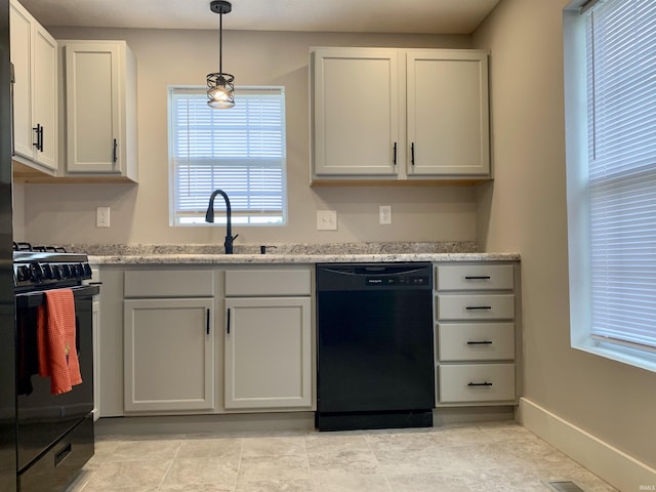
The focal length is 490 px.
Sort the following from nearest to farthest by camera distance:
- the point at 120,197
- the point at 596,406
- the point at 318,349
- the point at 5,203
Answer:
1. the point at 5,203
2. the point at 596,406
3. the point at 318,349
4. the point at 120,197

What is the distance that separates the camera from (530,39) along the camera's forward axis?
245cm

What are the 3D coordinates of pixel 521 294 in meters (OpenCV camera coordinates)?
(1.01, 0.25, 2.57)

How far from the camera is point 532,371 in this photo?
8.10 ft

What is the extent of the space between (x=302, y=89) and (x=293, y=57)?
8.2 inches

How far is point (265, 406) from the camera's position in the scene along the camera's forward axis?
2465 mm

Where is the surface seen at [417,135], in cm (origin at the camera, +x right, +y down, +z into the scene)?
(53, -65, 290)

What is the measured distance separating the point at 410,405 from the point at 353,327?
1.63 feet

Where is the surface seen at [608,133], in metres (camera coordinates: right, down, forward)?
(1.14, -0.45, 1.99)

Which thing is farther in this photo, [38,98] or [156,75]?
[156,75]

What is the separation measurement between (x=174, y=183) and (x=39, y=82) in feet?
2.94

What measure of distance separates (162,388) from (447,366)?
144 cm

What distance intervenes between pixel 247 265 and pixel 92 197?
49.1 inches

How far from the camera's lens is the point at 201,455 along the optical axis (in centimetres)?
219

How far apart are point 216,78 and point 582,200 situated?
1.95 meters

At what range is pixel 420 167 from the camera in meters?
2.90

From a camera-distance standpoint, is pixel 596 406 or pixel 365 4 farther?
pixel 365 4

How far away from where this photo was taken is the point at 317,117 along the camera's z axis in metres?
2.85

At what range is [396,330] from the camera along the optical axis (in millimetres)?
2508

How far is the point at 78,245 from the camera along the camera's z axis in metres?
3.01

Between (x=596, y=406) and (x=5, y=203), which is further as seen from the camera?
(x=596, y=406)

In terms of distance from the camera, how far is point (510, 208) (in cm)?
269

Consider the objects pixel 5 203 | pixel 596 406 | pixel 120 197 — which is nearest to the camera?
pixel 5 203
